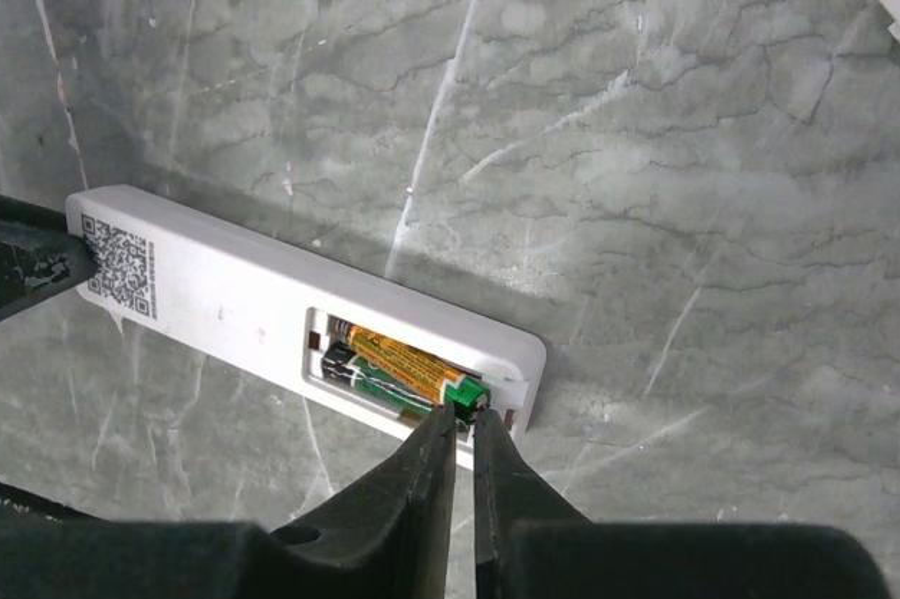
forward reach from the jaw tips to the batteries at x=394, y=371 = 0.016 meters
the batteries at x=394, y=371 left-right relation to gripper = Left
